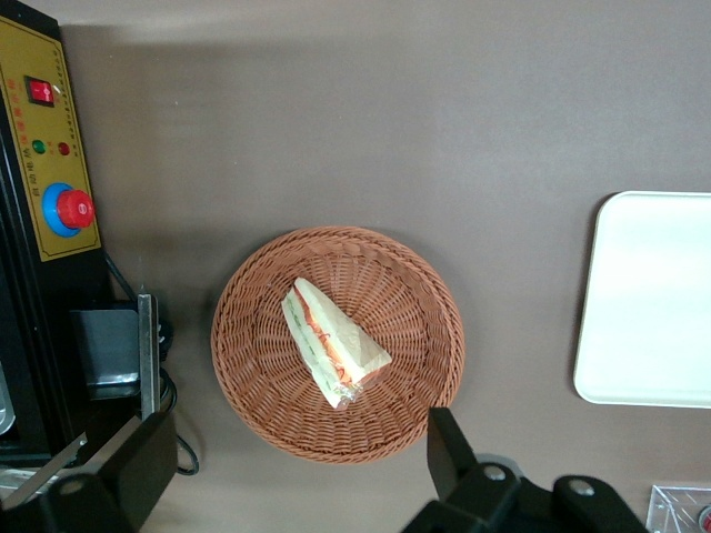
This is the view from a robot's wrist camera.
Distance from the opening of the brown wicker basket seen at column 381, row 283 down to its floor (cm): 4.4 cm
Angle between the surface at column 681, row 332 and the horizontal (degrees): 0 deg
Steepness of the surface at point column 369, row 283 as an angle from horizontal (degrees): 3 deg
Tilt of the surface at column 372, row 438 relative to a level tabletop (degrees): 55 deg
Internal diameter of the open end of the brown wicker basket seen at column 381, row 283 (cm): 27.4 cm
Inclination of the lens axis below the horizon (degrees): 78 deg
